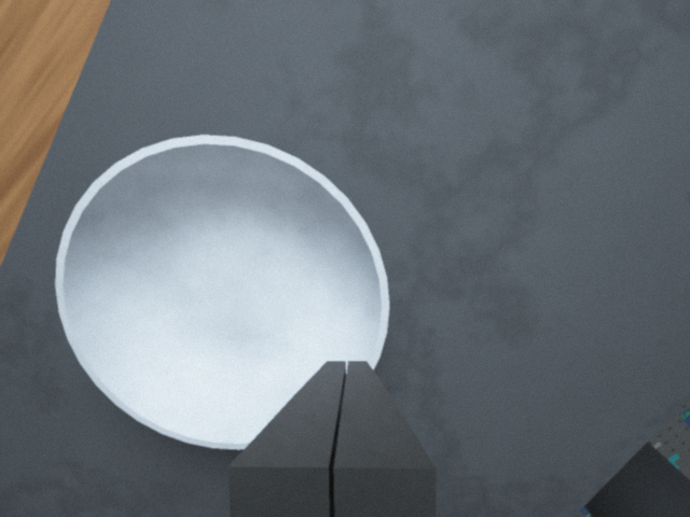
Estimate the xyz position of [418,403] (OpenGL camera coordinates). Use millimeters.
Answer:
(39, -77, -198)

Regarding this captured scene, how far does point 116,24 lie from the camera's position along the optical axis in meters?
0.155

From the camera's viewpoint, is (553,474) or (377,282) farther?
(553,474)

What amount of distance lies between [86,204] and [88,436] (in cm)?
14.1

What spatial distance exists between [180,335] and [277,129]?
4.28 inches

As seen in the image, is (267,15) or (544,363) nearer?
(267,15)

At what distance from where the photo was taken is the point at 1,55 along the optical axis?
0.160 meters

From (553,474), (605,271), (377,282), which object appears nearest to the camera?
(377,282)

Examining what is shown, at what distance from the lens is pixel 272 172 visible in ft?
0.489

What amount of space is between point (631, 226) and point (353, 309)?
0.443 feet

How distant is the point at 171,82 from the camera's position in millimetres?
161

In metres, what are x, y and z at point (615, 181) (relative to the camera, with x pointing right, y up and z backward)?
(0.122, 0.035, -0.169)

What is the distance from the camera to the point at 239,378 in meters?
0.184

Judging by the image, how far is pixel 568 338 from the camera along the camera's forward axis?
18.8cm

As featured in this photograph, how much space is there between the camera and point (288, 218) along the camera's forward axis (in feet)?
0.550

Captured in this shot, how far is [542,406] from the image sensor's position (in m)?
0.198

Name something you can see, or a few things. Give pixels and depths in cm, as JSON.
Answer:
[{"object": "bowl", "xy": [216, 285], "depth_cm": 17.9}]

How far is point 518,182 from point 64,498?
11.77 inches
